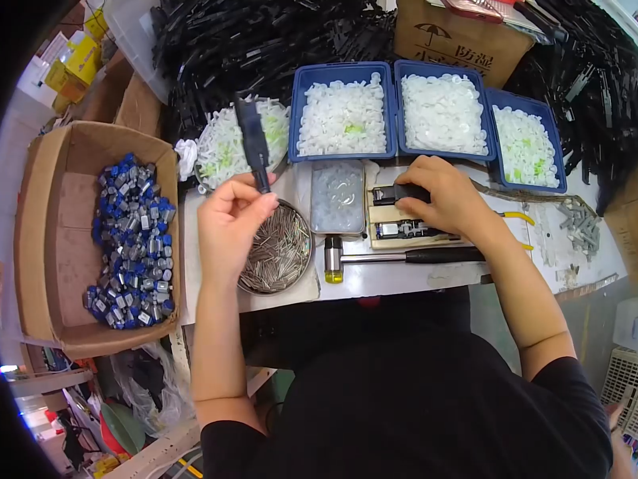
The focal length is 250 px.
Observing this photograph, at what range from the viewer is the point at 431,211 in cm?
25.8

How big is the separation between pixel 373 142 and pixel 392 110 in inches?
2.12

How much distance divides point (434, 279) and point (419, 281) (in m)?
0.02

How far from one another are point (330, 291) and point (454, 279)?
0.17 metres

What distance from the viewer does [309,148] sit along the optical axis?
0.32 m

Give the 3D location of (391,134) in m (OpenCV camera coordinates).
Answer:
(0.092, -0.140, 0.295)

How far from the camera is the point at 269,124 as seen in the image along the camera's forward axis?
1.138 feet

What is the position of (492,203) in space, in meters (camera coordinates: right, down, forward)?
(0.262, -0.058, 0.305)

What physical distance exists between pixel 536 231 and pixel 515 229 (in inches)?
1.87

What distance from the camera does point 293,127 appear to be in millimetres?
319

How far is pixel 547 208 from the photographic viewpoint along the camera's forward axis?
0.28 m

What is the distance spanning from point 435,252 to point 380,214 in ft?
0.30

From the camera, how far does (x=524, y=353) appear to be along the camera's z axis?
22.5cm

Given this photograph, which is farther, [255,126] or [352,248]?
[352,248]

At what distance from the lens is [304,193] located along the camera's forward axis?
363 mm

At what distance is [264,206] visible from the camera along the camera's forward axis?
0.785 feet

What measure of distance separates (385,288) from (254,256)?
193mm

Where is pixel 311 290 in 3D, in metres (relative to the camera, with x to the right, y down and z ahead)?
(-0.011, 0.070, 0.336)

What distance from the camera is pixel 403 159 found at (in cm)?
34.0
